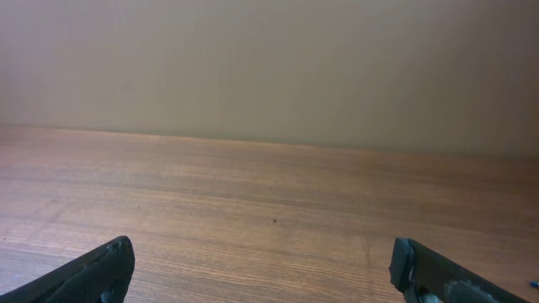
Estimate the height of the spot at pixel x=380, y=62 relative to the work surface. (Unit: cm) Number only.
18.6
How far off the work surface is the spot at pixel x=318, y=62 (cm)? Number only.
18.2
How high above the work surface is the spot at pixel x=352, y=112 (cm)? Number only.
7.8
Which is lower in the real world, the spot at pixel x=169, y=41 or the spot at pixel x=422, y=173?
spot at pixel x=422, y=173
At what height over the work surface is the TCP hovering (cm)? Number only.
18.8
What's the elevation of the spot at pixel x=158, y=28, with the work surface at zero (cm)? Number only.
24.5
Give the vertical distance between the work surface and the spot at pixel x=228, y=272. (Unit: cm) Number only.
0.0
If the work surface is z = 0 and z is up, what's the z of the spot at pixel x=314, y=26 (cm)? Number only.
25.0
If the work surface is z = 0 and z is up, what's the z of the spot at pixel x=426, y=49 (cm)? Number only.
21.1
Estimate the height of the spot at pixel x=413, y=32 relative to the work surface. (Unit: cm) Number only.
24.1
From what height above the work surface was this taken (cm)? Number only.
26.0
